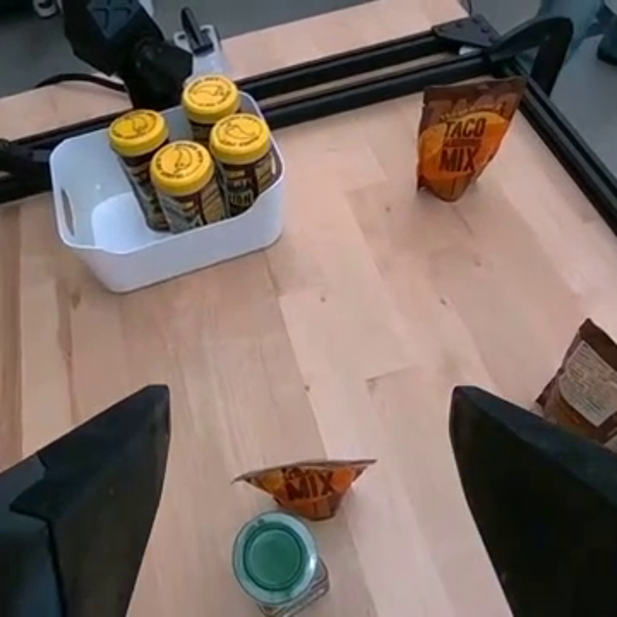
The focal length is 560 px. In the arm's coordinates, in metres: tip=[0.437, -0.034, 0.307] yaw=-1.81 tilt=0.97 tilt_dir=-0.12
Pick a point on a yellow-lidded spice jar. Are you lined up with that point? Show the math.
Yellow-lidded spice jar: pixel (184, 180)
Where the gripper would land if it went straight down: (355, 600)
Error right in the picture ≈ -0.101 m
Error up in the picture ≈ 0.278 m
Picture right, in the arm's axes = (cos(yaw), sin(yaw)) = (cos(-1.81), sin(-1.81)) = (-0.237, -0.972)
Picture up, in the arm's axes = (-sin(yaw), cos(yaw)) = (0.972, -0.237)
Move = error right × picture right + error up × picture up = -0.101 × (-0.237, -0.972) + 0.278 × (0.972, -0.237) = (0.294, 0.032) m
Target = tip + move = (0.437, -0.034) + (0.294, 0.032) = (0.731, -0.002) m
Distance to move = √(0.294² + 0.032²) = 0.296 m
Lined up (within 0.02 m)? 0.296 ≥ 0.02, so no
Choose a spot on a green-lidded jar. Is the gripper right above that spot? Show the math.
Green-lidded jar: pixel (280, 571)
Where the gripper would land if it went straight down: (355, 600)
Error right in the picture ≈ -0.035 m
Error up in the picture ≈ 0.002 m
Picture right, in the arm's axes = (cos(yaw), sin(yaw)) = (cos(-1.81), sin(-1.81)) = (-0.237, -0.972)
Picture up, in the arm's axes = (-sin(yaw), cos(yaw)) = (0.972, -0.237)
Move = error right × picture right + error up × picture up = -0.035 × (-0.237, -0.972) + 0.002 × (0.972, -0.237) = (0.010, 0.034) m
Target = tip + move = (0.437, -0.034) + (0.010, 0.034) = (0.447, 0.000) m
Distance to move = √(0.010² + 0.034²) = 0.035 m
Lined up (within 0.02 m)? 0.035 ≥ 0.02, so no
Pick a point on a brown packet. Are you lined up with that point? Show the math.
Brown packet: pixel (470, 108)
Where the gripper would land if it went straight down: (355, 600)
Error right in the picture ≈ 0.128 m
Error up in the picture ≈ 0.340 m
Picture right, in the arm's axes = (cos(yaw), sin(yaw)) = (cos(-1.81), sin(-1.81)) = (-0.237, -0.972)
Picture up, in the arm's axes = (-sin(yaw), cos(yaw)) = (0.972, -0.237)
Move = error right × picture right + error up × picture up = 0.128 × (-0.237, -0.972) + 0.340 × (0.972, -0.237) = (0.300, -0.205) m
Target = tip + move = (0.437, -0.034) + (0.300, -0.205) = (0.737, -0.239) m
Distance to move = √(0.300² + (-0.205)²) = 0.363 m
Lined up (within 0.02 m)? 0.363 ≥ 0.02, so no
